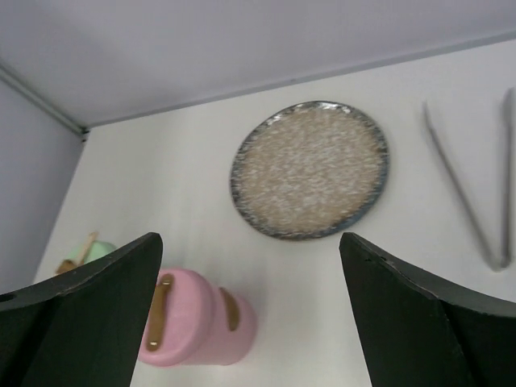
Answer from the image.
the speckled grey round plate width, estimated: 27.4 centimeters.
the pink box depth value: 34.4 centimeters.
